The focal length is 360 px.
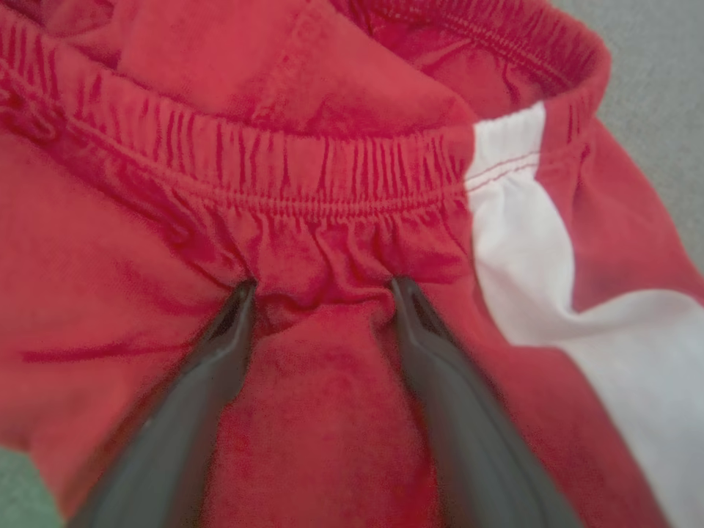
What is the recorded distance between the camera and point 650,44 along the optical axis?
0.383ft

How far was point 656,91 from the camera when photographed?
0.113m

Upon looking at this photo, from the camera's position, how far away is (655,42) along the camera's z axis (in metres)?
0.118

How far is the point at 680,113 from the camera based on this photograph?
0.115 metres

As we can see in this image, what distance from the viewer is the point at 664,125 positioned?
11.2cm

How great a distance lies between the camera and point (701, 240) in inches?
4.28

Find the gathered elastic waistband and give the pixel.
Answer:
(306, 182)
